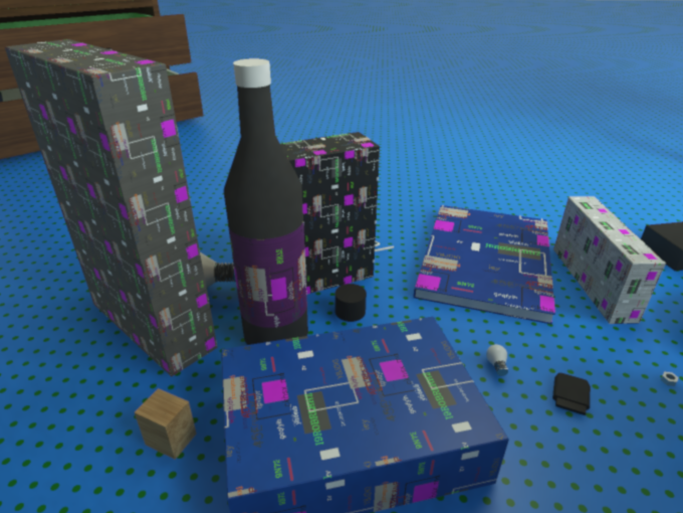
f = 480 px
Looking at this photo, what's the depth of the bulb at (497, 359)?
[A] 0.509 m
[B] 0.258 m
A
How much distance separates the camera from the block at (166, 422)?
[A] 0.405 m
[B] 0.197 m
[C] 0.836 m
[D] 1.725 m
A
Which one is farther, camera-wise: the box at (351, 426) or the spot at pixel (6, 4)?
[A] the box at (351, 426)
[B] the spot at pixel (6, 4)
B
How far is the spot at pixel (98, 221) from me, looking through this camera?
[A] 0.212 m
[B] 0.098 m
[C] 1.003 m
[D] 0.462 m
D
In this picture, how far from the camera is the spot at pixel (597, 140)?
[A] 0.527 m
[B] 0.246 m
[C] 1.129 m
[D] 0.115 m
C
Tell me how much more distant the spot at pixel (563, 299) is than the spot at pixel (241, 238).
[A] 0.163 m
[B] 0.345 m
A
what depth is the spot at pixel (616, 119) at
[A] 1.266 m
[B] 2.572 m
A
